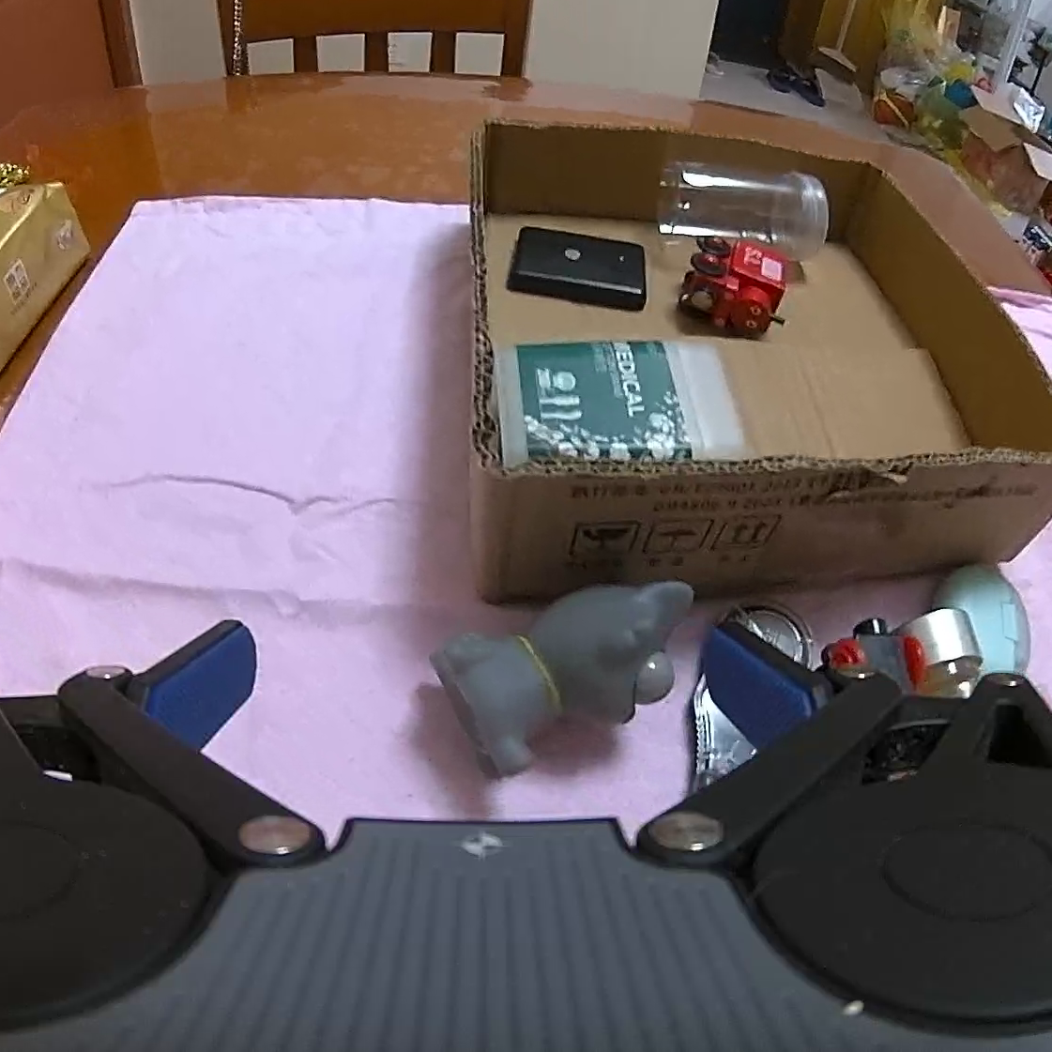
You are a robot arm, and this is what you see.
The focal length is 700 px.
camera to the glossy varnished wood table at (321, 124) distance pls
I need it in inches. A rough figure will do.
The camera is 19 inches from the glossy varnished wood table at (321, 124).
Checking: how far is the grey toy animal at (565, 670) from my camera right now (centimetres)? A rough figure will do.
It's 19 centimetres away.
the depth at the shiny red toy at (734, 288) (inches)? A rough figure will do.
Its depth is about 12 inches.
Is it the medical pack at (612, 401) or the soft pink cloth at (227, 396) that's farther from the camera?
I'd go with the soft pink cloth.
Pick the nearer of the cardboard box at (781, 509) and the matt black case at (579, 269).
The cardboard box is nearer the lens.
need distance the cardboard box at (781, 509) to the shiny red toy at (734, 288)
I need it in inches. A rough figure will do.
It's about 6 inches.
